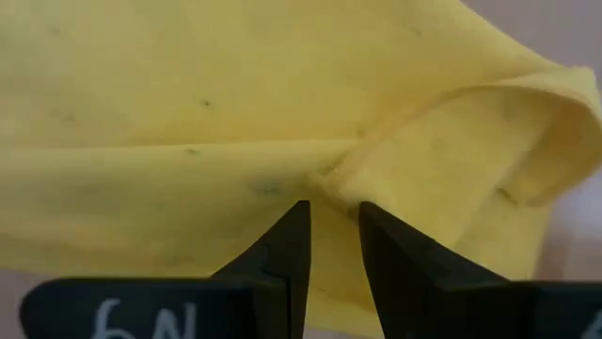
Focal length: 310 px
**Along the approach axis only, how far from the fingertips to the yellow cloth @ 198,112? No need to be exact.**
~0.03 metres

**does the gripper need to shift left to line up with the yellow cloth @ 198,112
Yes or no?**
yes

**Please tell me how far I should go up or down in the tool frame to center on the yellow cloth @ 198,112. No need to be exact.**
up: 0.03 metres

